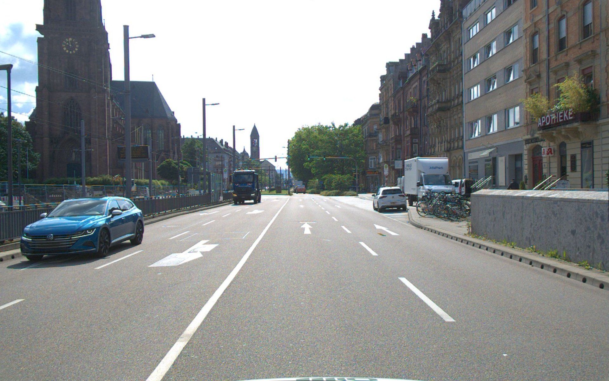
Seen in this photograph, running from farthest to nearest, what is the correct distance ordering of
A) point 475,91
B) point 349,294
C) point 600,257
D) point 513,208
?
point 475,91 > point 513,208 > point 600,257 > point 349,294

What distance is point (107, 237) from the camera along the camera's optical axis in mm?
13306

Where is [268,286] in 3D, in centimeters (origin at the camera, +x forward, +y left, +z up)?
(829, 67, -153)

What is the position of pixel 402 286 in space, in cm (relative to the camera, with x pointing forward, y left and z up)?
(828, -151, -153)

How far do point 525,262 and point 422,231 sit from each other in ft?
26.5

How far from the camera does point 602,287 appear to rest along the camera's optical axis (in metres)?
8.29

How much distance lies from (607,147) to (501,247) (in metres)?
18.7

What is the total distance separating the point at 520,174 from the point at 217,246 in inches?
1175

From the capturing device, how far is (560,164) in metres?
32.2

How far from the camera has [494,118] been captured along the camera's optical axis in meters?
43.1

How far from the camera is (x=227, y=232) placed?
18889mm

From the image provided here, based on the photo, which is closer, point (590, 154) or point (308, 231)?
point (308, 231)

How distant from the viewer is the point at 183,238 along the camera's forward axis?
17293 mm

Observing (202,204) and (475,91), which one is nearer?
(202,204)

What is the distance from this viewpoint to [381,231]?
1931cm

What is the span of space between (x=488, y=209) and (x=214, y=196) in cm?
3602

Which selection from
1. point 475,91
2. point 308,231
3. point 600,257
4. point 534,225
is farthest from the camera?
point 475,91

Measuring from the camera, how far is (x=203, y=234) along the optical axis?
1846 centimetres

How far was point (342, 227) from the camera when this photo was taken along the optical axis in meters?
21.0

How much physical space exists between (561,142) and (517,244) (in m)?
22.4

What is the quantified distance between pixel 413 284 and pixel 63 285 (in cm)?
610

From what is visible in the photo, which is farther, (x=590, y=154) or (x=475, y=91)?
(x=475, y=91)

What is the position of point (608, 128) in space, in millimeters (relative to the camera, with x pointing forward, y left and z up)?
(27101, -15804, 2964)
